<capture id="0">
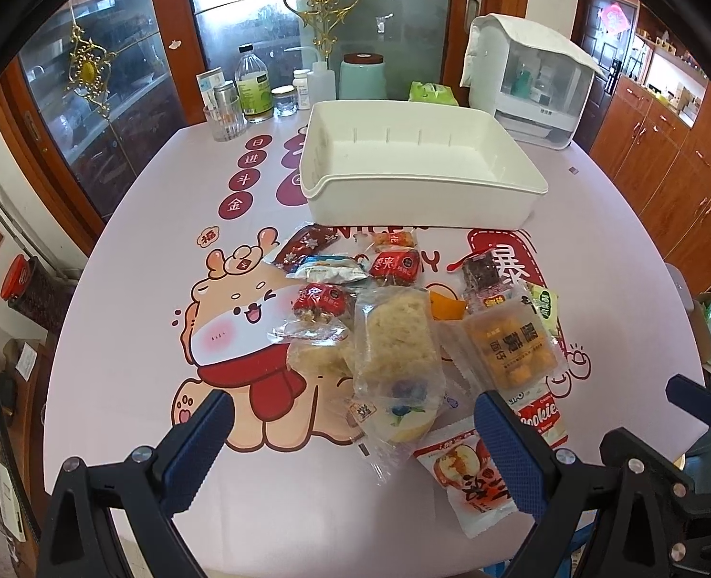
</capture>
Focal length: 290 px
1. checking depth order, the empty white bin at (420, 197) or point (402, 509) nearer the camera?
point (402, 509)
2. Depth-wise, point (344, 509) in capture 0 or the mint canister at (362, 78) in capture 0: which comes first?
point (344, 509) in capture 0
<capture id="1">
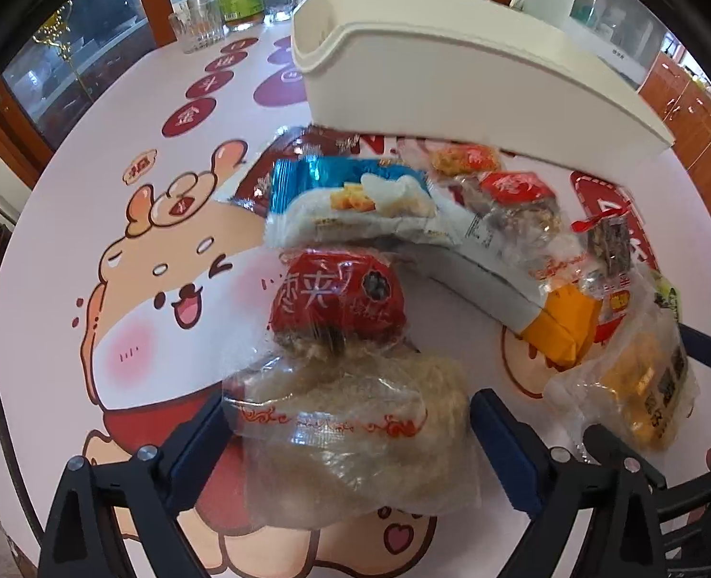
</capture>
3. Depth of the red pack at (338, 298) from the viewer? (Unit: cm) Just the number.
9.1
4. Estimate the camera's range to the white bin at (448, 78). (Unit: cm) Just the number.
12.9
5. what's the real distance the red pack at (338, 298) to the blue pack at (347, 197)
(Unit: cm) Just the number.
4.0
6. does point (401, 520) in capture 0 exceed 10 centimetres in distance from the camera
yes
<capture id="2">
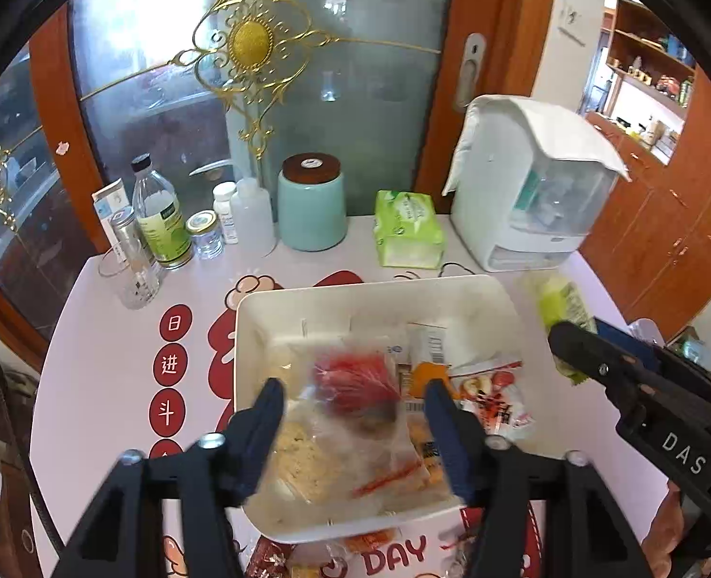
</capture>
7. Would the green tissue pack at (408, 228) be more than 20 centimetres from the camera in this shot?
yes
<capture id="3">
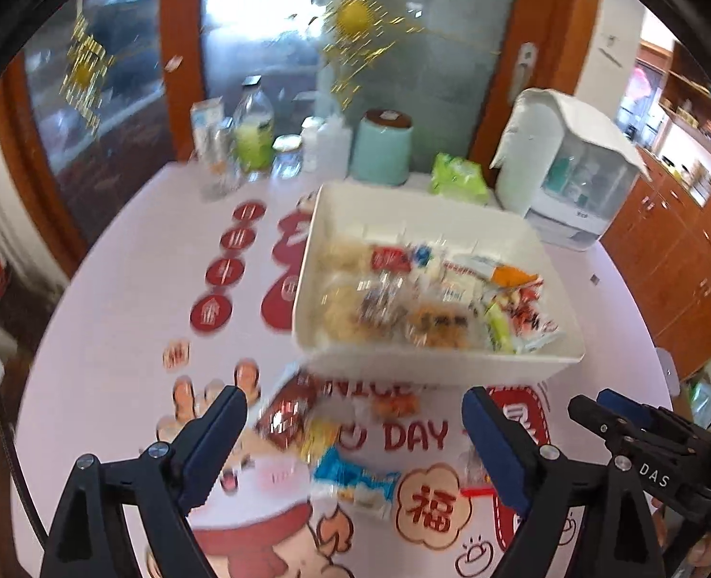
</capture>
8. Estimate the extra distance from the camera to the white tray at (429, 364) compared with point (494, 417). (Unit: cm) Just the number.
16.4
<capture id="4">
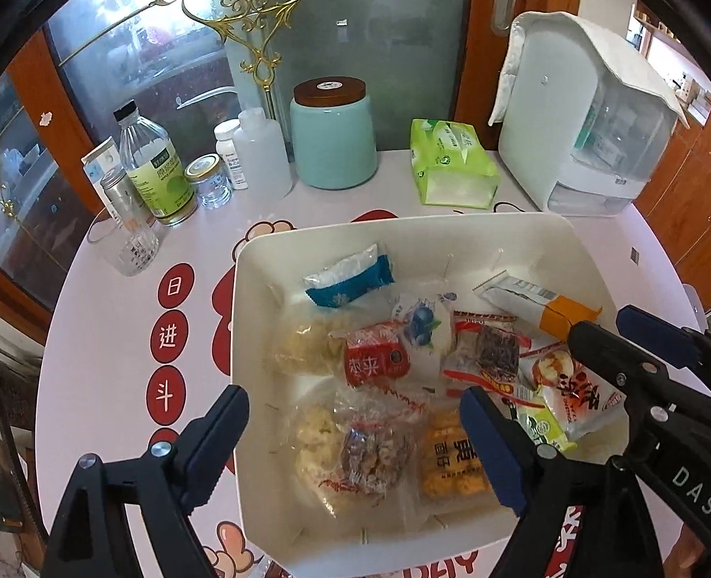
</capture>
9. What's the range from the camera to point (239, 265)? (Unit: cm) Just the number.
21.0
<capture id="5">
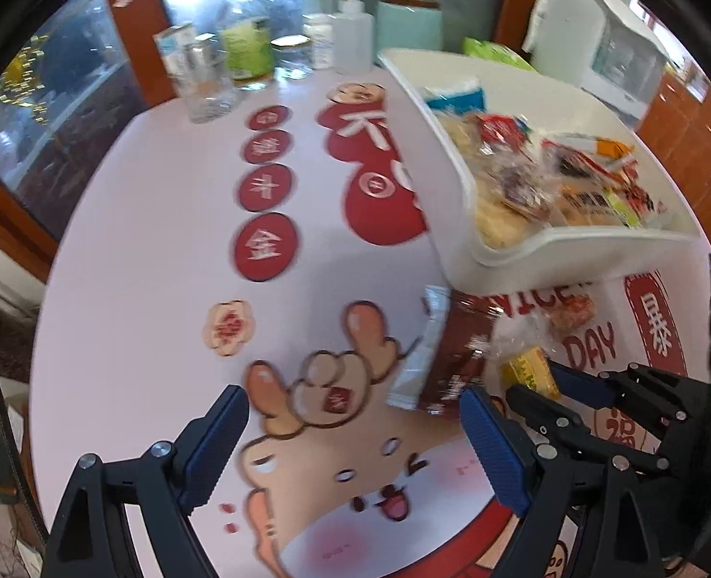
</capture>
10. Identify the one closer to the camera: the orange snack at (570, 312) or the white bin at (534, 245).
white bin
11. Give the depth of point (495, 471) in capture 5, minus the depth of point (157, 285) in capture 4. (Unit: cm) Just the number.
-23.9
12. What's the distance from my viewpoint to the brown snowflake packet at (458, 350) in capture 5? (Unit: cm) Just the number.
15.7
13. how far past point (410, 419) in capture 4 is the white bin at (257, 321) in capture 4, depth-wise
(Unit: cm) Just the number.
3.0
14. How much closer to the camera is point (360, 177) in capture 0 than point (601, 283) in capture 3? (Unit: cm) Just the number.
17.7
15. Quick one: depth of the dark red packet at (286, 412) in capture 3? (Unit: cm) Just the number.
24.7
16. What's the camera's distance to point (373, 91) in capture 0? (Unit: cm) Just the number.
53.7
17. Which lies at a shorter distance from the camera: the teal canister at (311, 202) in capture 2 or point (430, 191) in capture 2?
teal canister at (311, 202) in capture 2
